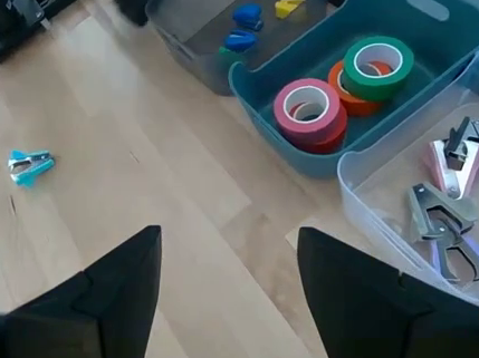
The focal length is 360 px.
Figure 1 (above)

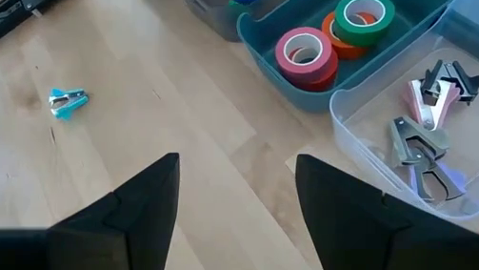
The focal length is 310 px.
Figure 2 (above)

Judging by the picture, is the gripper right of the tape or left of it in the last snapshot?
left
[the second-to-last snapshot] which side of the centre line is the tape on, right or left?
right
